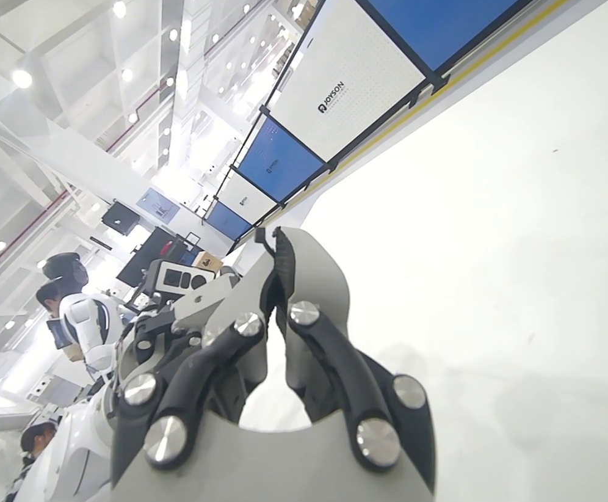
Given the spot at [523, 316] and the spot at [195, 145], return the one closer to the camera.
The spot at [523, 316].
Let me know how far beyond the spot at [152, 207] the spot at [260, 21] sits along the viewing direction.
1.18m.
Find the distance between the spot at [452, 69] and the camera.
2.16m.
What's the camera depth reading for the spot at [93, 73]?
4.62m.
Where along the depth axis is the spot at [571, 400], counting from the camera?
0.15m.
What's the length of the vector from the spot at [195, 145] to the spot at [452, 69]?
5.44m.
